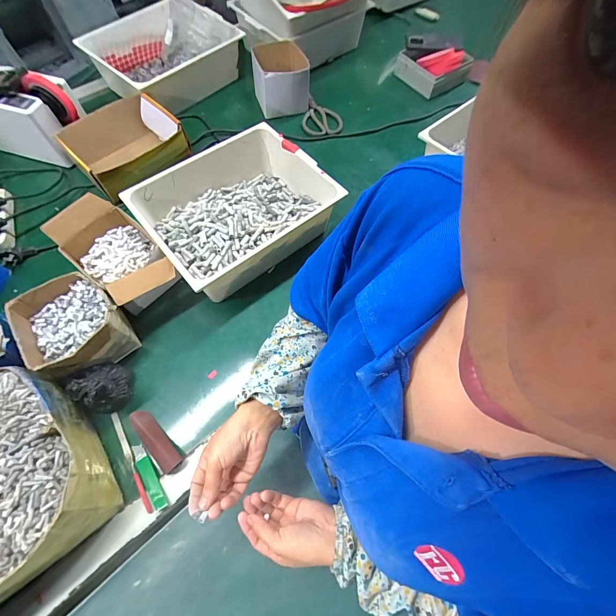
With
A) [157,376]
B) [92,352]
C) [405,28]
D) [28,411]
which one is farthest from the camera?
[405,28]

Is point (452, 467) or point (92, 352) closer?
point (452, 467)

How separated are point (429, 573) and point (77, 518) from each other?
44.3 cm

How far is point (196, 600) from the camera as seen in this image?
0.467m

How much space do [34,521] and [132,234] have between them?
0.471 meters

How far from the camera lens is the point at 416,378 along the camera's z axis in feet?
0.738

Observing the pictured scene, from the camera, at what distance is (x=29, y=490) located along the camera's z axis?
402 millimetres

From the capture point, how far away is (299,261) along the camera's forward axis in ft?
2.387

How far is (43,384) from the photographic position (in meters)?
0.475

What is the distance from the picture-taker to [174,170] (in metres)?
0.653

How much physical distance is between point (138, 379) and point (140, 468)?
15.0cm

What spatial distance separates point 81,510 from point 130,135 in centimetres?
83.3

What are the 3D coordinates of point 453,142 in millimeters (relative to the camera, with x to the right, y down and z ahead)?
(371, -422, 819)

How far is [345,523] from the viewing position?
1.094 ft

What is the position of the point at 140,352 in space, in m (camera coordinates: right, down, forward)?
(-0.317, 0.085, 0.607)

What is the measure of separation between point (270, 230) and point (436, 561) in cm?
55.1

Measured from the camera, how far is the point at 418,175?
0.743 feet

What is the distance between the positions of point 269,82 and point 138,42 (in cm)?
47.6

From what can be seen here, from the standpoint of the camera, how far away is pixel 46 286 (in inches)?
21.45

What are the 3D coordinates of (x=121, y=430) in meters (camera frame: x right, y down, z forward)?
(-0.317, 0.209, 0.546)

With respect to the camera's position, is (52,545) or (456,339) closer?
(456,339)

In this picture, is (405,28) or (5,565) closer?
(5,565)

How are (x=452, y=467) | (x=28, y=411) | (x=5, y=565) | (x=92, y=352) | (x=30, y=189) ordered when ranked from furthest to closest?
(x=30, y=189)
(x=92, y=352)
(x=28, y=411)
(x=5, y=565)
(x=452, y=467)
